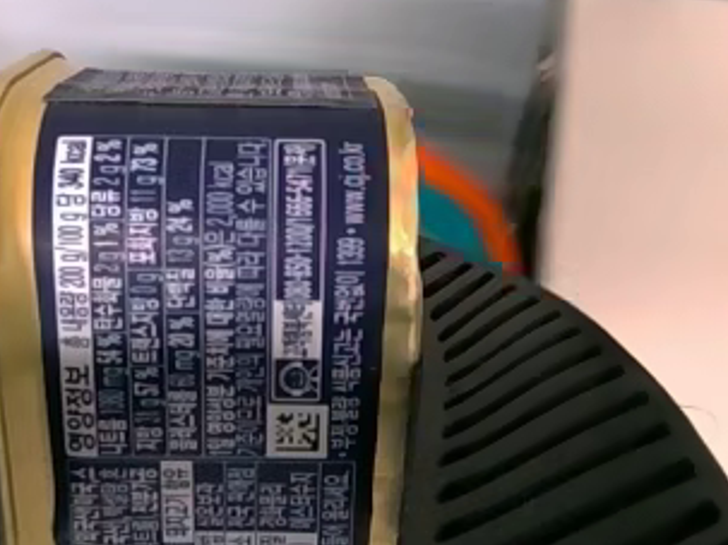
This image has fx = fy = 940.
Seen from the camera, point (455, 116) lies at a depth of 580 millimeters.
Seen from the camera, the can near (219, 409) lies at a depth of 104 millimeters.
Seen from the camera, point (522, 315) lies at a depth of 113 millimeters.
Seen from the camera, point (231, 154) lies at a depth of 99 millimeters.
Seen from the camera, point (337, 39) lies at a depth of 516 millimeters.
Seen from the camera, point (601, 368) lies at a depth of 103 millimeters.
